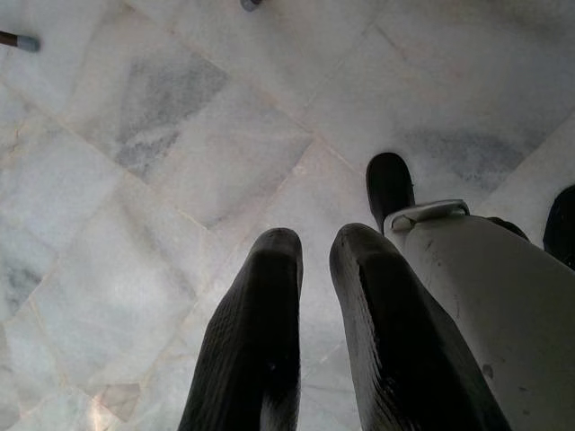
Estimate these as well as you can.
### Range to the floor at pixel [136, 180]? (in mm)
694

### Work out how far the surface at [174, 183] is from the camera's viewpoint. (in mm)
683

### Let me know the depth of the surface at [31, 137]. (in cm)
71.7

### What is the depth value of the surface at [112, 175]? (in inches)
27.6

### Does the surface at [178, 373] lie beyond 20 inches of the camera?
yes

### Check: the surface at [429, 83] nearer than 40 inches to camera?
yes

